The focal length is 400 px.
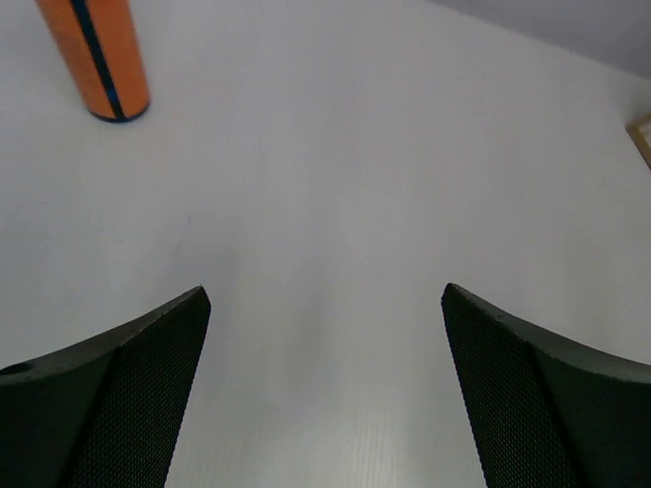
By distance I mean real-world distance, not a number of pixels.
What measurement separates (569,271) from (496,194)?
0.113 m

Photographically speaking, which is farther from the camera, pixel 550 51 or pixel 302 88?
pixel 550 51

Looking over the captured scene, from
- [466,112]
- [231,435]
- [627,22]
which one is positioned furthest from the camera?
[627,22]

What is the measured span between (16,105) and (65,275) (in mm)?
162

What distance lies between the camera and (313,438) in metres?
0.309

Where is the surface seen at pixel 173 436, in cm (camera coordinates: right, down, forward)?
(-4.5, 5.5, 11.5)

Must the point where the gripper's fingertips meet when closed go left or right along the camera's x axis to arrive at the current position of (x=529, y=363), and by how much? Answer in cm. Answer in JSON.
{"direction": "right", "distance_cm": 4.4}

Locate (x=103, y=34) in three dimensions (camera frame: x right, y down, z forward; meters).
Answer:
(-0.153, -0.145, 0.267)

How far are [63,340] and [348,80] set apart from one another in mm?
365

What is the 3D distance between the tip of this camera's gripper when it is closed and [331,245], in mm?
218

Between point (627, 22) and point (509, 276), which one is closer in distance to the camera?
point (509, 276)

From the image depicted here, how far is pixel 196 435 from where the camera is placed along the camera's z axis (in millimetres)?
290

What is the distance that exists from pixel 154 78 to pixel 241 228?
0.175 m

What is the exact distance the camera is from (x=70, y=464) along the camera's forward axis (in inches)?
2.83

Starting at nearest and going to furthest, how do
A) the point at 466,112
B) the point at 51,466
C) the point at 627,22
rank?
the point at 51,466 < the point at 466,112 < the point at 627,22

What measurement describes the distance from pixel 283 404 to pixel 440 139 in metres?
0.320

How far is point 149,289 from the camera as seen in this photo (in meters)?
0.316

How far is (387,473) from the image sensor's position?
31.3cm

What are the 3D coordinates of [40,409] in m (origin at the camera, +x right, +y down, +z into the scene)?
(-0.046, 0.026, 0.063)

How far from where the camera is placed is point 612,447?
6.2 cm

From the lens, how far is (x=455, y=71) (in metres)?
0.486

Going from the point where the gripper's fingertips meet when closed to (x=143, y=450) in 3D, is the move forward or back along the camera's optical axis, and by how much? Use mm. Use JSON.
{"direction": "back", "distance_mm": 52}

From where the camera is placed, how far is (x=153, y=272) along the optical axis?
32.1 centimetres

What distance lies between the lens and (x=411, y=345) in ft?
1.160

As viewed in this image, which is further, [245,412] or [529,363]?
[245,412]

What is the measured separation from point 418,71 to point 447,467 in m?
0.416

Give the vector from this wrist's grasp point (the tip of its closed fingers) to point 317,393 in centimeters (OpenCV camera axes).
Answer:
(-0.7, 10.1, 17.1)
